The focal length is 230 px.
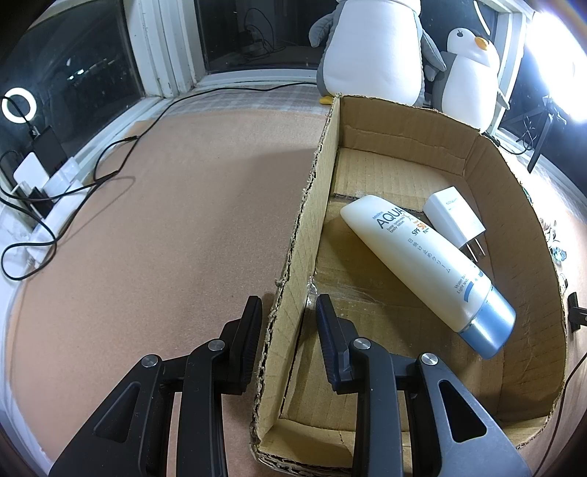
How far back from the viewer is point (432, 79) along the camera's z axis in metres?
0.243

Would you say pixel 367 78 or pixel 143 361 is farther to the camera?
pixel 367 78

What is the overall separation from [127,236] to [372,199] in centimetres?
21.3

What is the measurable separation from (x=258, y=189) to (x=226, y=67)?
1.423ft

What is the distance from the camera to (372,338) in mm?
117

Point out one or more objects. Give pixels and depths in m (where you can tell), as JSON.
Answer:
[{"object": "white sunscreen tube", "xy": [426, 268], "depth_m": 0.111}, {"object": "cardboard box", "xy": [312, 217]}, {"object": "white charger plug", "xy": [453, 217], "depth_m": 0.134}]

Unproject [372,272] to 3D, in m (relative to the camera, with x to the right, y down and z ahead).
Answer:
(0.055, 0.018, 0.141)

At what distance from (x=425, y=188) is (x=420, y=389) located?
7.15 inches

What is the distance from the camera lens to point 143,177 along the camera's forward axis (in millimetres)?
218

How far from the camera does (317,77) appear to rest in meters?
0.295

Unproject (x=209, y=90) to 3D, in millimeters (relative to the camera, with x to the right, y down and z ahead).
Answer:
(-171, -333, 382)

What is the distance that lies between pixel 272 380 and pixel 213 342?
0.027 meters

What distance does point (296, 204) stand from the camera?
181 mm

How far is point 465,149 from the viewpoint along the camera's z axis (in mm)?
173

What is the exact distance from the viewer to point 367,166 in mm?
198

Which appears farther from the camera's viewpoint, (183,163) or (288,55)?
(288,55)

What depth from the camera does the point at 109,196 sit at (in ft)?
0.675

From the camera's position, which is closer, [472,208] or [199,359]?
[199,359]
